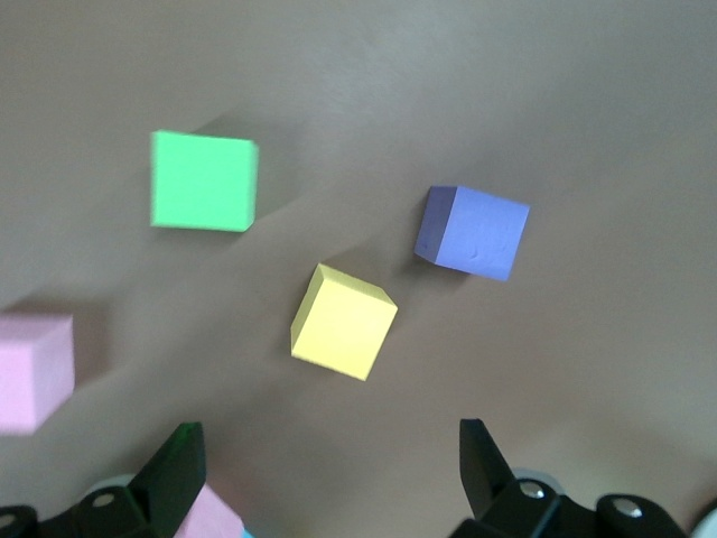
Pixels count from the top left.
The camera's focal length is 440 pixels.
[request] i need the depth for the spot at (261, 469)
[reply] The spot at (261, 469) sits about 0.397 m away.
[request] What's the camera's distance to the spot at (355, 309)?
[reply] Roughly 0.318 m from the viewpoint.
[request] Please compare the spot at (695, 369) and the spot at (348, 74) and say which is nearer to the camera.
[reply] The spot at (348, 74), I think.
